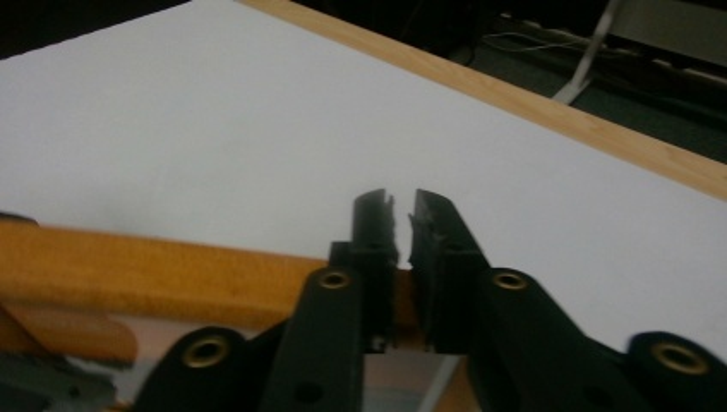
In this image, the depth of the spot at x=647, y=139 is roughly 15.0 in.
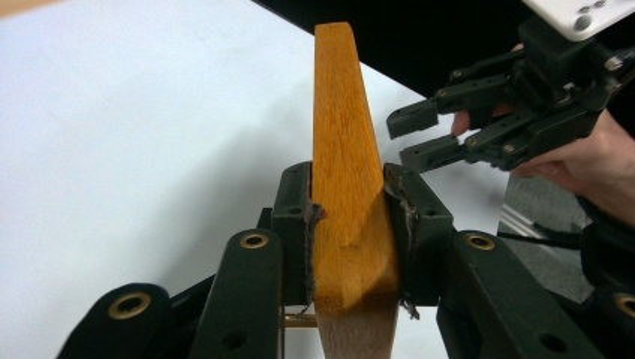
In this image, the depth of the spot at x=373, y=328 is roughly 3.4 in.
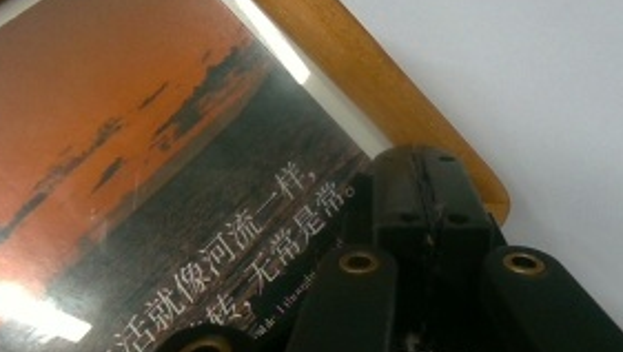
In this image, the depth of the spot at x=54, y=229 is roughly 4.6 in.
